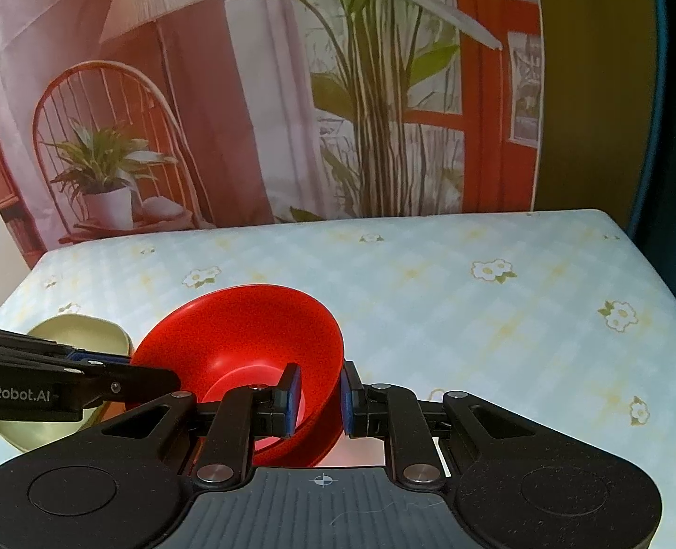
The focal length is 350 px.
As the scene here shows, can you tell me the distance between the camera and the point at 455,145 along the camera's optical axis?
0.41 m

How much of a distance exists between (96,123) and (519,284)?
0.66m

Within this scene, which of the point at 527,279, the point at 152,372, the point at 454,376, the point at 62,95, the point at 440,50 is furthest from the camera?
the point at 62,95

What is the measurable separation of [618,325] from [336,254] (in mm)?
298

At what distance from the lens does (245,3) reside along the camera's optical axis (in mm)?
332

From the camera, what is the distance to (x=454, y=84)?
36.6cm

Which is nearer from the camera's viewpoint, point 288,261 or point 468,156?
point 288,261

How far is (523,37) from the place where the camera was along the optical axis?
0.31 m

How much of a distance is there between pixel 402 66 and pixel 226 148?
0.27m

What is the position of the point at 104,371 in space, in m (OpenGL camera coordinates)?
(-0.120, -0.049, -0.147)

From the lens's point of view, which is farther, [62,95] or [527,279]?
[62,95]

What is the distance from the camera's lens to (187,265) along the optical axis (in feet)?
1.31

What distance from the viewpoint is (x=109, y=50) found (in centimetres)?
37.2

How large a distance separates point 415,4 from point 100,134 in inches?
20.79

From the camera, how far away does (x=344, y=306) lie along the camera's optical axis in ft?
1.01

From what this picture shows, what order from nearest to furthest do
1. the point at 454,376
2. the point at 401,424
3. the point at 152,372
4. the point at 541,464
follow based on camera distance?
1. the point at 541,464
2. the point at 401,424
3. the point at 152,372
4. the point at 454,376

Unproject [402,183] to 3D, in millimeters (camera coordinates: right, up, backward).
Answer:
(88, 125, -466)

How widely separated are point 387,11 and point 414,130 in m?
0.16

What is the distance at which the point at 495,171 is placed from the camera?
42.0cm

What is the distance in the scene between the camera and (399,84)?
379 millimetres

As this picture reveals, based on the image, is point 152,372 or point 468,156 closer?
point 152,372

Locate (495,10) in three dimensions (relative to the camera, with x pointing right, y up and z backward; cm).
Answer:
(19.0, 31.2, -29.3)

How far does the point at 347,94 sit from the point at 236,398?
410mm
